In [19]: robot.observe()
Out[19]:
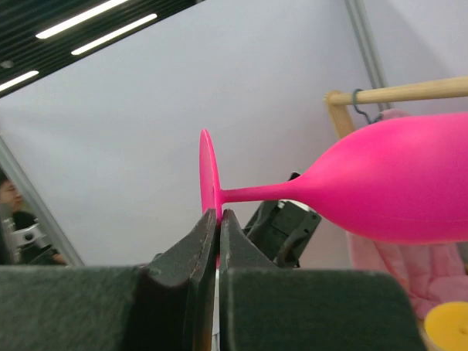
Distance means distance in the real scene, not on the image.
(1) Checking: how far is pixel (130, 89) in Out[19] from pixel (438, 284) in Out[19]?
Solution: 37.1 inches
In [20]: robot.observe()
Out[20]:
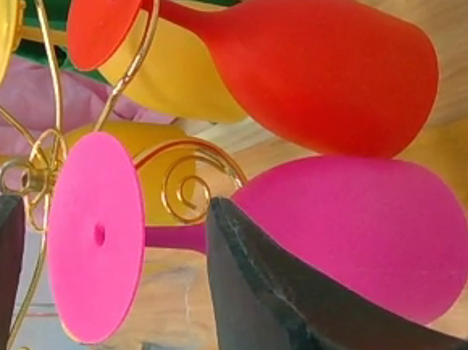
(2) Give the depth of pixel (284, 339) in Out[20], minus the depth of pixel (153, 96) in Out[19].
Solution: -29.1 inches
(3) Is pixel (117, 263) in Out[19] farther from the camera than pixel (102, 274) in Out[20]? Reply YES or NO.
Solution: YES
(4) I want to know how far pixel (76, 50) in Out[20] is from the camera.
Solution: 10.6 inches
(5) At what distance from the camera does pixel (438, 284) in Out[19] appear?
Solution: 29.3 inches
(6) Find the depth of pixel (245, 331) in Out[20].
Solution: 4.0 inches
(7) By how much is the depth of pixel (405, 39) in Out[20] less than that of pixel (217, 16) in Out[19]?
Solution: 18.5 inches
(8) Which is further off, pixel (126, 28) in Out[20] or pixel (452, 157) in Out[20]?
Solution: pixel (452, 157) in Out[20]
